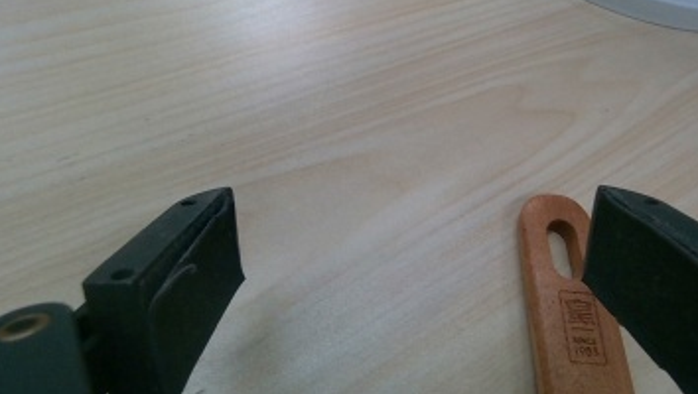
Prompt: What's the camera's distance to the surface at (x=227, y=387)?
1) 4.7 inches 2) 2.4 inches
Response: 1

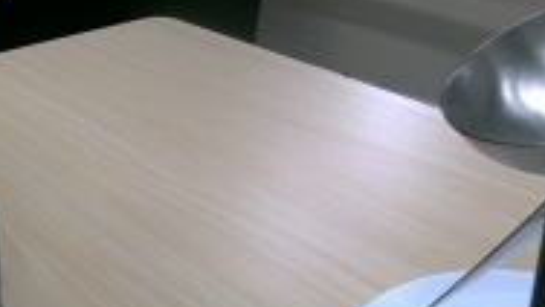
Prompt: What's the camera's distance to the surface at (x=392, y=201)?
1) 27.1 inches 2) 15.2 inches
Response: 2

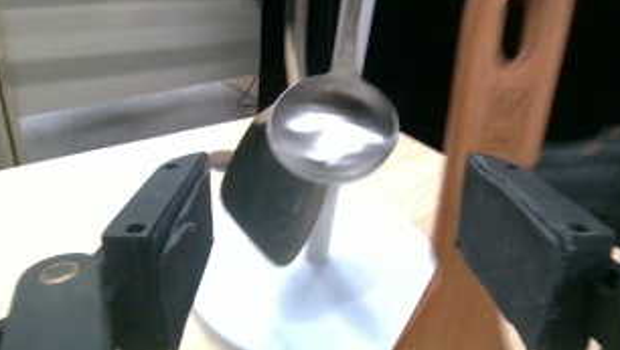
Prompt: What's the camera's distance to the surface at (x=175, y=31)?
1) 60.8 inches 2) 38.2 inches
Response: 1

